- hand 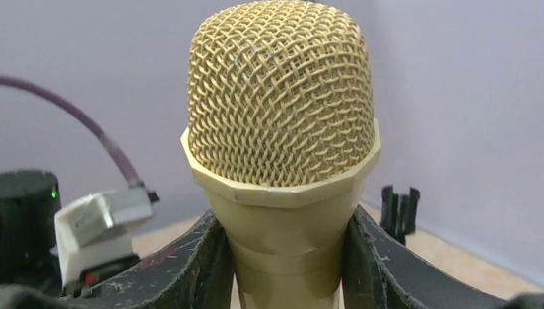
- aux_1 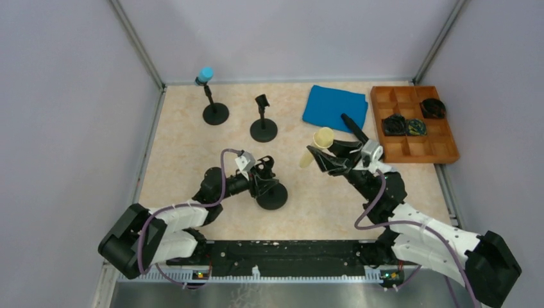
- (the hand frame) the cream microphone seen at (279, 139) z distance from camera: 9.2 centimeters
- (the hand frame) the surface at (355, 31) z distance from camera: 9.7 centimeters
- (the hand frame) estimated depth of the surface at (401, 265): 8.8 centimeters
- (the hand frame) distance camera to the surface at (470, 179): 70.5 centimeters
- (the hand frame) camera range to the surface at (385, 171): 86.5 centimeters
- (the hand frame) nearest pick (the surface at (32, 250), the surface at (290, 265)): the surface at (290, 265)
